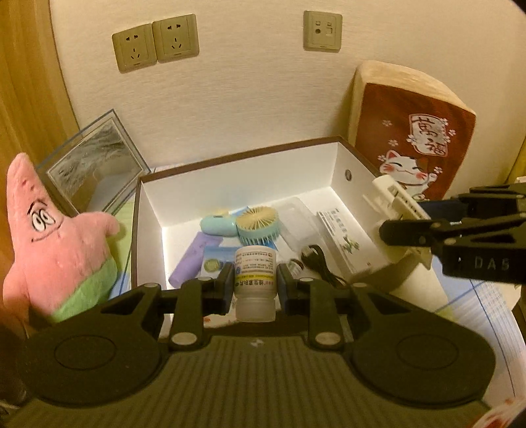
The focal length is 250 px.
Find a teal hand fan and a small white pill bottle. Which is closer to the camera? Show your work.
Teal hand fan: at (258, 227), depth ≈ 34.4 cm
Small white pill bottle: at (255, 280), depth ≈ 14.0 cm
Depths: 14.0 < 34.4
Closer to the camera: small white pill bottle
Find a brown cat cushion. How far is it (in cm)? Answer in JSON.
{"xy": [418, 142], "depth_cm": 36.5}
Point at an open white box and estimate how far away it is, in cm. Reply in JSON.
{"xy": [230, 184], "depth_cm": 39.7}
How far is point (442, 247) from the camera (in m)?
0.10
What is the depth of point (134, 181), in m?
0.48
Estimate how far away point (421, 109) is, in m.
0.32
